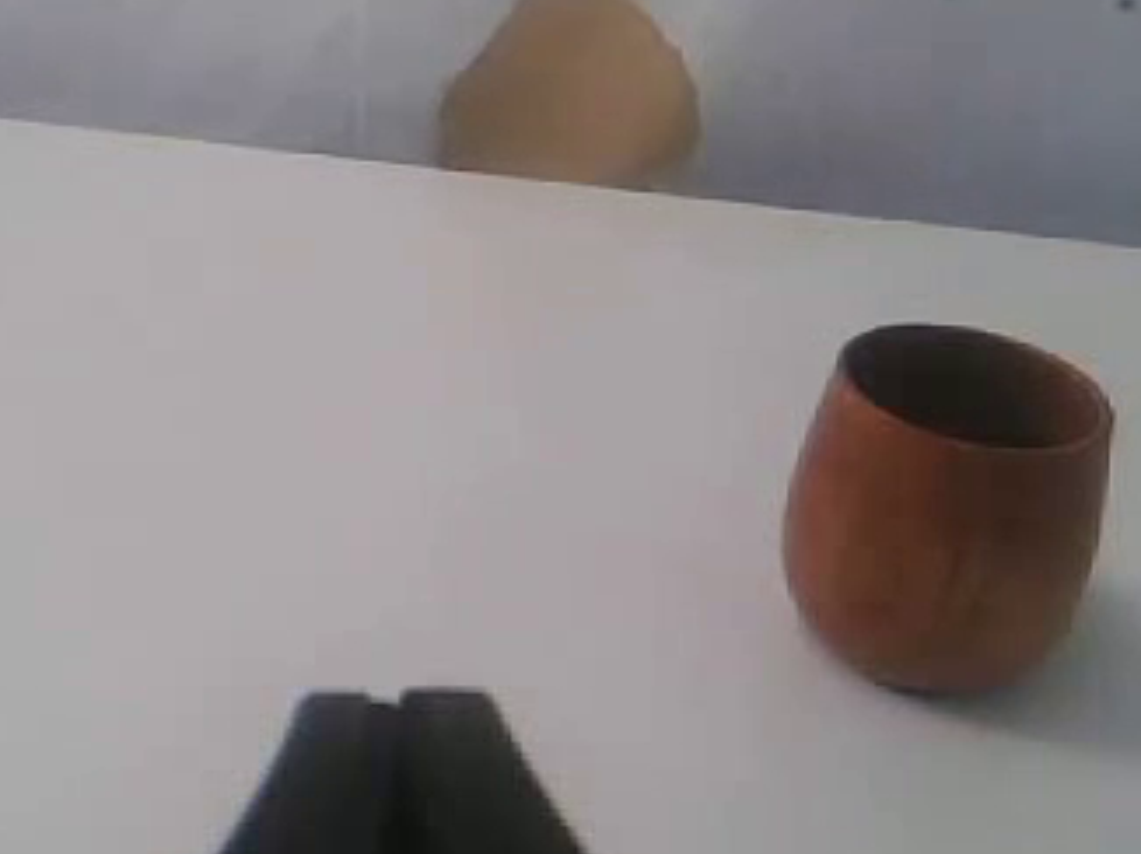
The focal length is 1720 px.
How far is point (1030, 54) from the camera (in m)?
0.600
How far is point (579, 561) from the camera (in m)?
0.408
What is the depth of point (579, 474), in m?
0.444
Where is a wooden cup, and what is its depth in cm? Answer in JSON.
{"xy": [950, 516], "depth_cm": 33.6}
